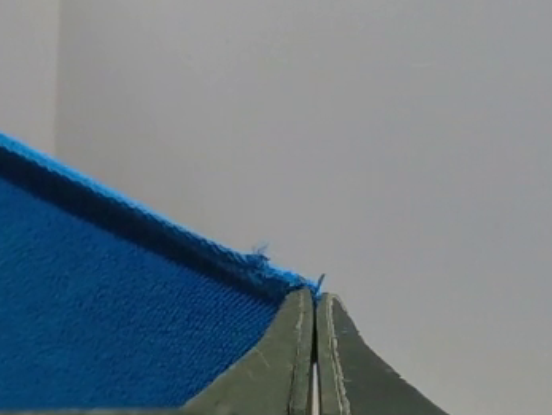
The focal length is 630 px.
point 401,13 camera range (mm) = 595
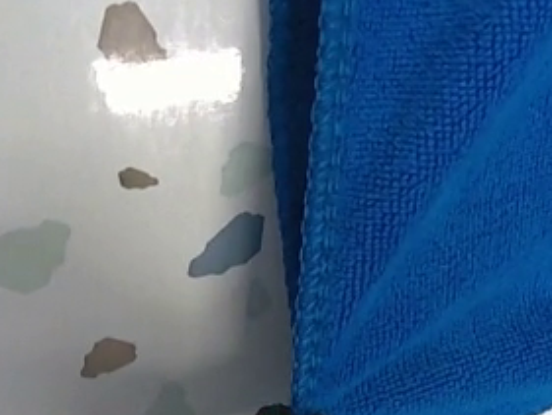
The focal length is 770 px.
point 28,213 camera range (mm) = 121
